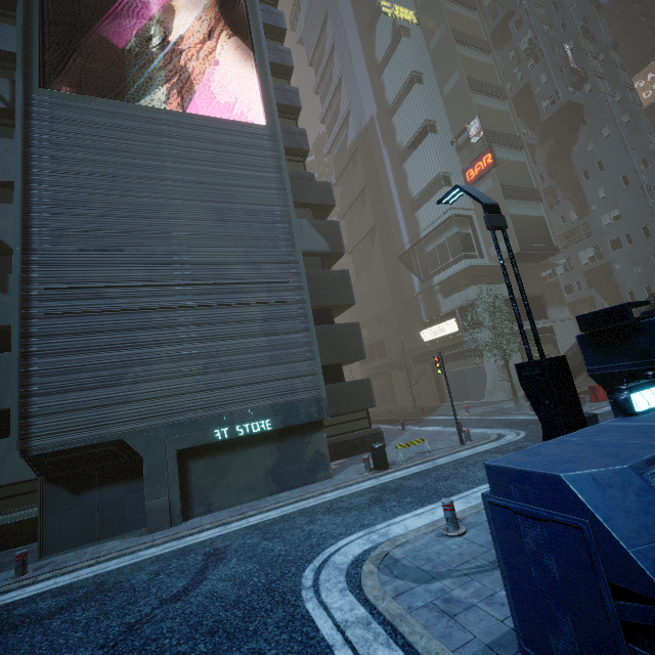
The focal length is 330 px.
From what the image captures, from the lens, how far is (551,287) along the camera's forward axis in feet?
109

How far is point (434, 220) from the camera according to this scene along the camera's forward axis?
107 ft

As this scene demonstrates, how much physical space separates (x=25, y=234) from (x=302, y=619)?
12895 mm

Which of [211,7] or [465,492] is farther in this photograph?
[211,7]

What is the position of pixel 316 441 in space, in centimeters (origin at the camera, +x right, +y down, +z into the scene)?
(-40, 430, 1233)

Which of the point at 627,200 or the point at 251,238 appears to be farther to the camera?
the point at 627,200

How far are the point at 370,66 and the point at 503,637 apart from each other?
2023 inches

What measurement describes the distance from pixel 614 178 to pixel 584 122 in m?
7.98

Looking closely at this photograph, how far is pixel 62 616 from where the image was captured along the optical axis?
19.7ft

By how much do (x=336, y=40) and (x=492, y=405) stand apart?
178ft

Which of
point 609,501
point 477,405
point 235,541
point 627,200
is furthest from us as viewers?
point 627,200

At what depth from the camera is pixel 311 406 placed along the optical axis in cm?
1234

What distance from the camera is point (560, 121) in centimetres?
3944

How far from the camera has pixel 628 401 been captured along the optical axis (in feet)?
15.9

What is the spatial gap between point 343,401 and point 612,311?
11.0 m

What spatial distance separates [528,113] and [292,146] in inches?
1656

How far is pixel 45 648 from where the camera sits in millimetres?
5168

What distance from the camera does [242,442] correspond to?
1137cm

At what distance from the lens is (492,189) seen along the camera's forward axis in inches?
1175

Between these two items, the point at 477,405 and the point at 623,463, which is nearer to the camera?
the point at 623,463

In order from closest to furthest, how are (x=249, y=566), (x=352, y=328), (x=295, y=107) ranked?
(x=249, y=566), (x=352, y=328), (x=295, y=107)

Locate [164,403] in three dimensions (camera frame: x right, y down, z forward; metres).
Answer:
(-5.27, 2.46, 10.57)

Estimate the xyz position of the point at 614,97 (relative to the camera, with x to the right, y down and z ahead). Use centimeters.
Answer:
(3279, -2624, 3741)
